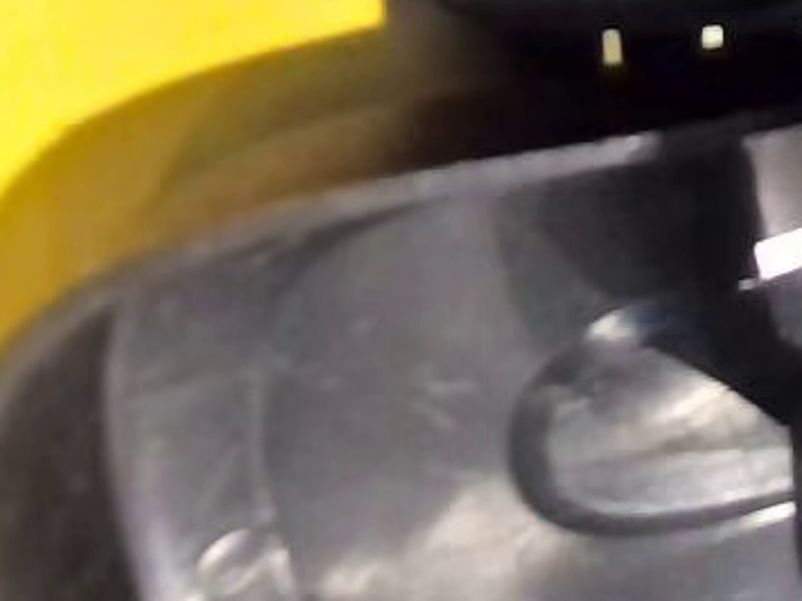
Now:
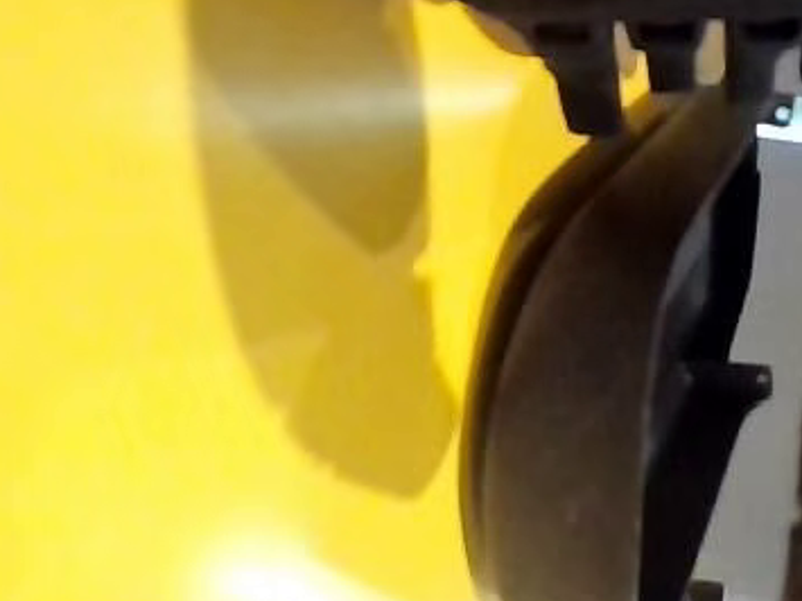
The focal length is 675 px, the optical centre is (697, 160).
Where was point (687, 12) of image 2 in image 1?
on the gripper
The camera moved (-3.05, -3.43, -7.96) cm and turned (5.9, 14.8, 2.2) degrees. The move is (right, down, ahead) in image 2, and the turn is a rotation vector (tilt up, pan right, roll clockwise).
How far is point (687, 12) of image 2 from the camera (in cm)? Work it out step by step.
In image 1: it moves with the camera, so can't triangulate
Estimated depth ≈ 7.2 cm
